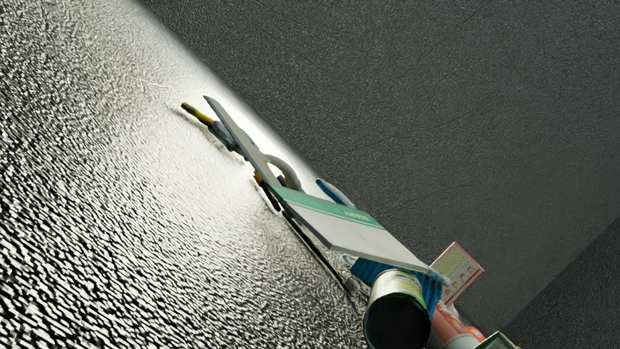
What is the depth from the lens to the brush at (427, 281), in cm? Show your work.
Opposite edges: (315, 182), (444, 288)
Actual size across the view ≈ 26.0 cm
Apparent size = √((444 - 315)² + (288 - 182)²) = 167 px
Focal length ≈ 620 px
Distance = focal length · actual size / apparent size = 620 · 26.0 / 167 = 96.5 cm
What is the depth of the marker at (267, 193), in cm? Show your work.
Opposite edges: (253, 172), (280, 211)
Actual size across the view ≈ 6.8 cm
Apparent size = √((280 - 253)² + (211 - 172)²) = 47 px
Distance = focal length · actual size / apparent size = 620 · 6.8 / 47 = 89.7 cm
